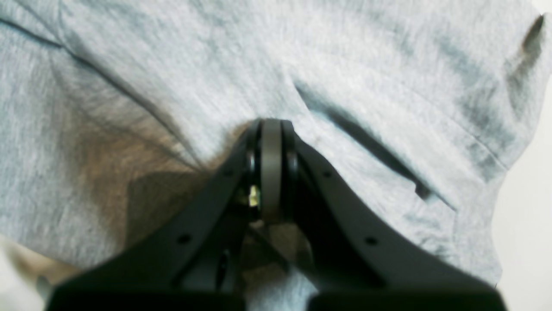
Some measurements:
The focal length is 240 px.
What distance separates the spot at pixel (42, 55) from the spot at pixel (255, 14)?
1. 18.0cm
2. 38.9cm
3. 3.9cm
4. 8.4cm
4.
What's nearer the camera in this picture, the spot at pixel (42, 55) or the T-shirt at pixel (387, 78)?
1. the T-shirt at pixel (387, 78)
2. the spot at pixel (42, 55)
2.
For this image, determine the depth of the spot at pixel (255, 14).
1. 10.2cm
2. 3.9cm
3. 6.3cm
1.
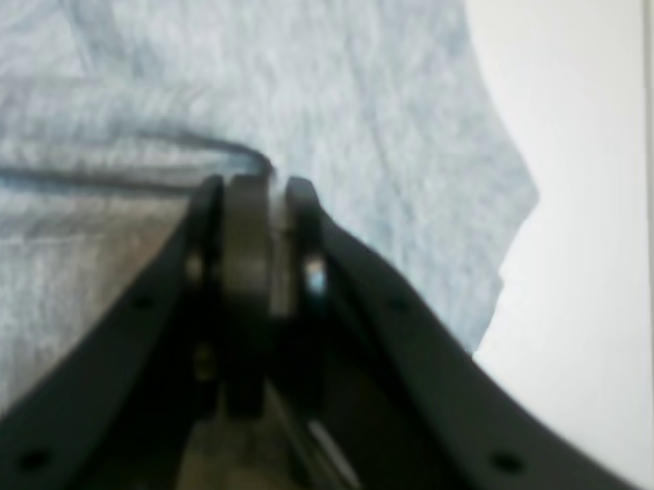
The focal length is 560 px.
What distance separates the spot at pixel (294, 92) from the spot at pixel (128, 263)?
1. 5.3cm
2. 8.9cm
1.
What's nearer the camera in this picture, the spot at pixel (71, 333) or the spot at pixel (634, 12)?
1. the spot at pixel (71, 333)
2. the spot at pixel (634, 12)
1.
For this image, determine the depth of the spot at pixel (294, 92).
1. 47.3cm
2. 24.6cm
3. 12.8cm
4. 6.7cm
3.
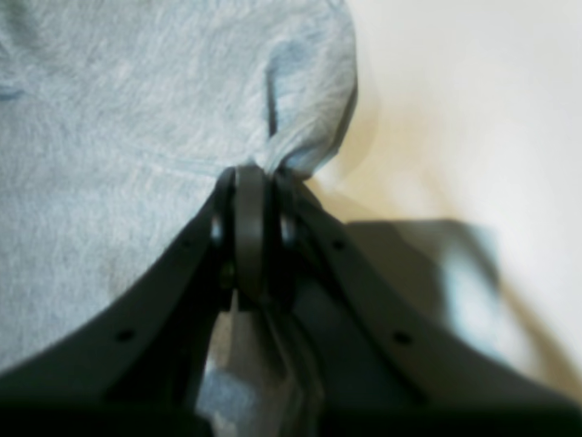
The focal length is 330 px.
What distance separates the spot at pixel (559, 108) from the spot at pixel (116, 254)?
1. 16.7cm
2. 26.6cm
1.
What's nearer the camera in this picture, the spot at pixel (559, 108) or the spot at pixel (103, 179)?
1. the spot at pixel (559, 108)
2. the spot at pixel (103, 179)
1.
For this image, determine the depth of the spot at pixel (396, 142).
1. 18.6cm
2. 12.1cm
2.
